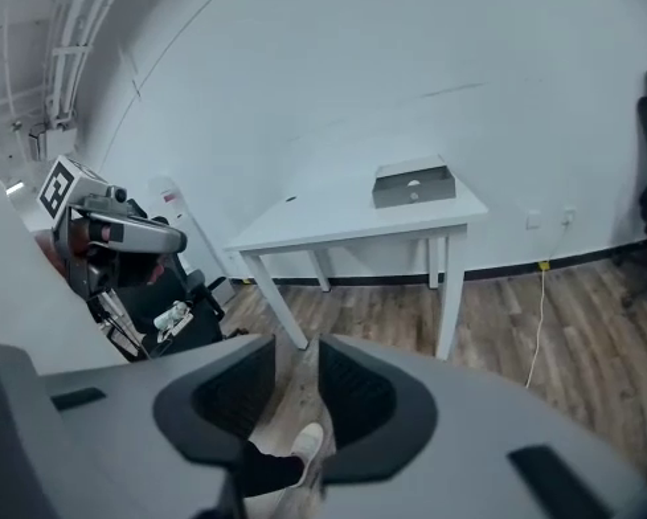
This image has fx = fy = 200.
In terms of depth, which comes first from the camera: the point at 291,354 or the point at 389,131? point at 389,131
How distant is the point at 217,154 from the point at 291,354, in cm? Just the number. 131.1
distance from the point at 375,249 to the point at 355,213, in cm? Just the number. 62.4
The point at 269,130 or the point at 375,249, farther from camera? point at 375,249
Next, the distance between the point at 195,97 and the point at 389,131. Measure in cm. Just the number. 117.5
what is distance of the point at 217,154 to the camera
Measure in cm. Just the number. 106.1
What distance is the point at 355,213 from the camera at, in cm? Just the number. 59.1
